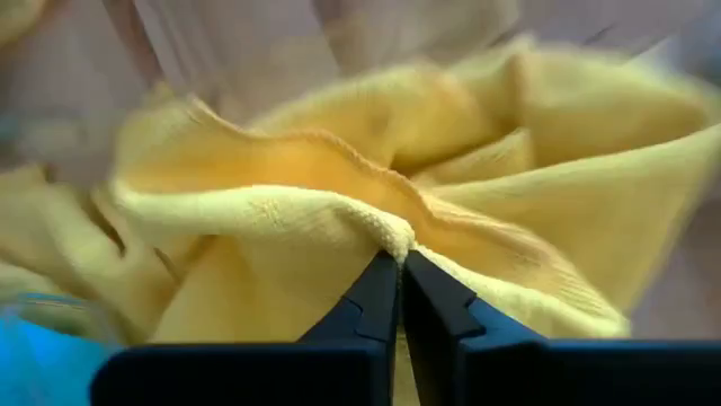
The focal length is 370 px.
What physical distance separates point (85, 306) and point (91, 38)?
14.2 cm

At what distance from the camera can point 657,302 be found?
0.19 metres

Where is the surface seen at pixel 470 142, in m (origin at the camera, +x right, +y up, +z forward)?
(0.039, 0.023, 0.136)

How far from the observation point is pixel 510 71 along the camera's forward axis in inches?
5.15

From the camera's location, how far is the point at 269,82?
0.19m

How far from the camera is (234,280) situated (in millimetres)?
125

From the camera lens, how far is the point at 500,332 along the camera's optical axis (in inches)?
2.39

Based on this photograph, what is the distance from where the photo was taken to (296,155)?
0.12 metres

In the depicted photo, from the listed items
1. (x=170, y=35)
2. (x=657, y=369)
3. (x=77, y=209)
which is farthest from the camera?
(x=170, y=35)

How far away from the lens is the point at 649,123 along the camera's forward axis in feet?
0.39

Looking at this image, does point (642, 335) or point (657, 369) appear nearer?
point (657, 369)

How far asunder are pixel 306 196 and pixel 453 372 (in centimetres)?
6.1

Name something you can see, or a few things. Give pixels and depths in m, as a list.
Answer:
- yellow towel (338, 214): 0.100 m

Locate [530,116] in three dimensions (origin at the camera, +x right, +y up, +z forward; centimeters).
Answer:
(5.8, 3.1, 12.8)

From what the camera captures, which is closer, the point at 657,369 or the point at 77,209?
the point at 657,369

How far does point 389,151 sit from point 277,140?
0.04 metres

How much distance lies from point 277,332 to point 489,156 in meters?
0.09

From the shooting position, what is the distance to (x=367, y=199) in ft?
0.39
